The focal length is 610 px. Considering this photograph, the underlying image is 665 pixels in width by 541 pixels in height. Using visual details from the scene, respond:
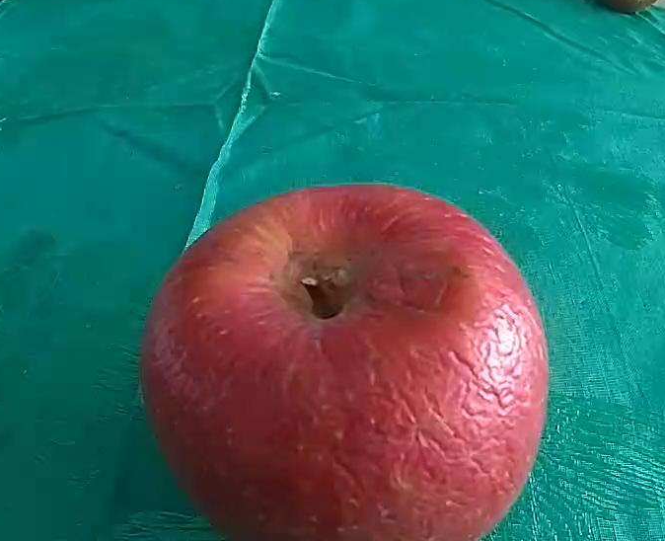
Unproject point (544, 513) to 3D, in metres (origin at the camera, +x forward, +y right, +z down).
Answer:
(0.111, 0.043, 0.048)

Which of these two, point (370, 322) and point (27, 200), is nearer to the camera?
point (370, 322)

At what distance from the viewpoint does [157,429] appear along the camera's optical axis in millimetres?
84

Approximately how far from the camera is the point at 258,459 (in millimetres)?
74

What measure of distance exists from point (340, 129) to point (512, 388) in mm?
153

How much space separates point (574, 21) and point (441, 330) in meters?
0.31

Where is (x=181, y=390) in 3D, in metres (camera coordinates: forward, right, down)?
(0.080, -0.021, 0.016)

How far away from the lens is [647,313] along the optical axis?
0.496 ft

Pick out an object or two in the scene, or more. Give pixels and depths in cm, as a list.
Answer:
- wrinkled red apple (343, 381): 7.5 cm

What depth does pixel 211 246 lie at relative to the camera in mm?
95

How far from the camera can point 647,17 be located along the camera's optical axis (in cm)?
34.1

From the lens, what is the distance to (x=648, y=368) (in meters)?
0.14

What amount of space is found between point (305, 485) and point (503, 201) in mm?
135

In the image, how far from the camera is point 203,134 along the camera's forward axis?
21.8 centimetres

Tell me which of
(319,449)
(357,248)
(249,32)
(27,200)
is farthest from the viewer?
(249,32)

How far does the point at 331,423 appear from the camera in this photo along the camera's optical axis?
0.240 ft

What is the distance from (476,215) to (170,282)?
113mm

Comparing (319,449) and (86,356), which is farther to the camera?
(86,356)
